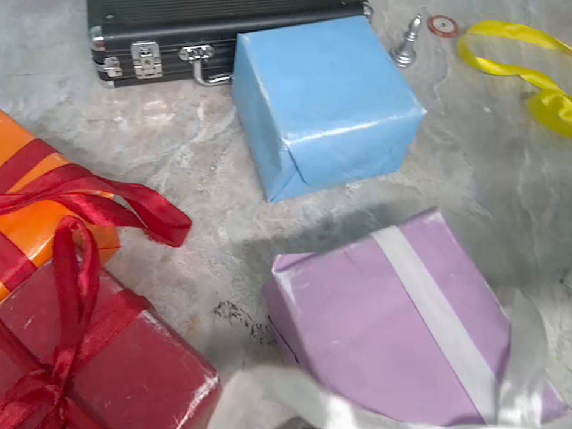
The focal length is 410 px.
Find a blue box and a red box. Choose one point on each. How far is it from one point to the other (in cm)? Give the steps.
Blue box: pixel (330, 109), depth ≈ 33.6 cm
Red box: pixel (148, 386), depth ≈ 22.8 cm
Difference across the image ≈ 20.9 cm
Depth difference = 33.6 - 22.8 = 10.8 cm
Total distance = sqrt(difference across the image^2 + depth difference^2) = sqrt(20.9^2 + 10.8^2) = 23.5 cm
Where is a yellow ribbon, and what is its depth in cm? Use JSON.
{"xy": [558, 109], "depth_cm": 45.8}
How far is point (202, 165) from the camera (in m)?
0.400
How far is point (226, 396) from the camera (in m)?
0.250
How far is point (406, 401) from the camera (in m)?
0.230
